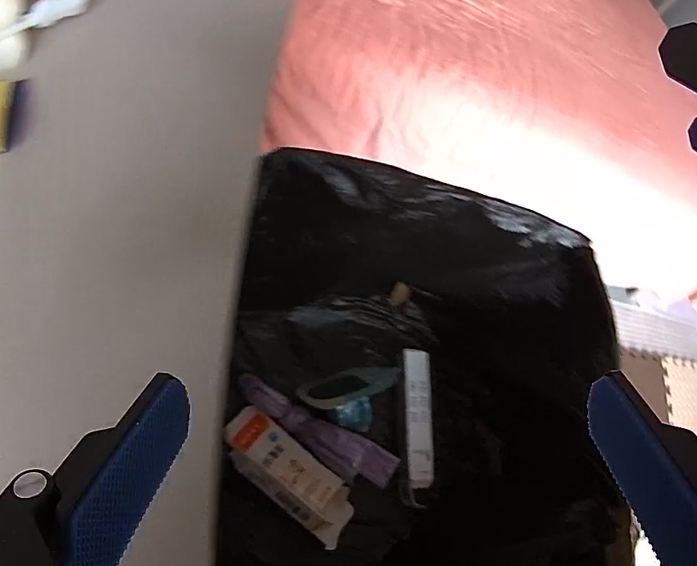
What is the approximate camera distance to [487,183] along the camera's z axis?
95.2 centimetres

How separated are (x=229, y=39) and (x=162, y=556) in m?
0.267

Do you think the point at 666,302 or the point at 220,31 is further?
the point at 666,302

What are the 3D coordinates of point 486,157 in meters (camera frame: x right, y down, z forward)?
(0.262, -0.239, 0.894)

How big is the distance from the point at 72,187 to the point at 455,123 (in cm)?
75.3

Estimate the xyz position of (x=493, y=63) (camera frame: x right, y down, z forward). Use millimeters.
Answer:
(278, -426, 863)

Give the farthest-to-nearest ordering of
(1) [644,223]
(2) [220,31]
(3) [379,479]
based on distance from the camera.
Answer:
1. (1) [644,223]
2. (3) [379,479]
3. (2) [220,31]

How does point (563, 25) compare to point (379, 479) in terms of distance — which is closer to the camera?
point (379, 479)

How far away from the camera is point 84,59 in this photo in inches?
8.61

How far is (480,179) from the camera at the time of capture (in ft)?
3.094

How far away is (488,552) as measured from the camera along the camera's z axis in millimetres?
417

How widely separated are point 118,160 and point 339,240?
235 millimetres

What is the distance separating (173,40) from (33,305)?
0.547 ft

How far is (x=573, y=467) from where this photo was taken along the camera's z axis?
386 millimetres

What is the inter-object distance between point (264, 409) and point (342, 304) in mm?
142

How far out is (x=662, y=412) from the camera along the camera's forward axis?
51.11 inches

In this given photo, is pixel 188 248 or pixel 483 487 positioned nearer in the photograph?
pixel 188 248

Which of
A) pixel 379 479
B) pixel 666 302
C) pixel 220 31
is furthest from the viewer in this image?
pixel 666 302

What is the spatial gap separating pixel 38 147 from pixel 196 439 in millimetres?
151

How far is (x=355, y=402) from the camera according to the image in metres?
0.477

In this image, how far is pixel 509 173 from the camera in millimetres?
926

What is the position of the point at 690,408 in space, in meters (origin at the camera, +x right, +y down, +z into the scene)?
(1.163, 0.459, 1.363)

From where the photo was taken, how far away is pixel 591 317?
15.78 inches
